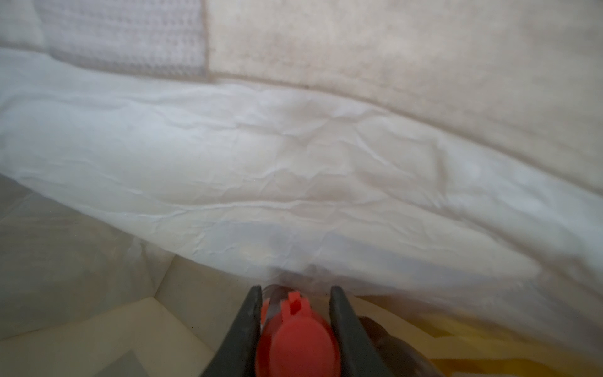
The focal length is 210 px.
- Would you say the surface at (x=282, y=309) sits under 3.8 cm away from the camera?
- No.
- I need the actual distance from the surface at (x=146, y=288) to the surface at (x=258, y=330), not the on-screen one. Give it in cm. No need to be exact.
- 21 cm.
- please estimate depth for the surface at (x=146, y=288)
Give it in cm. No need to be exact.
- 23 cm.
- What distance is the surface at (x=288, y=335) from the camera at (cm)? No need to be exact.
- 7 cm.
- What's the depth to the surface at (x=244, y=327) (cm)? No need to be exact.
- 7 cm.
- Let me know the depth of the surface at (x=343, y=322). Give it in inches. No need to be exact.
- 3 in.
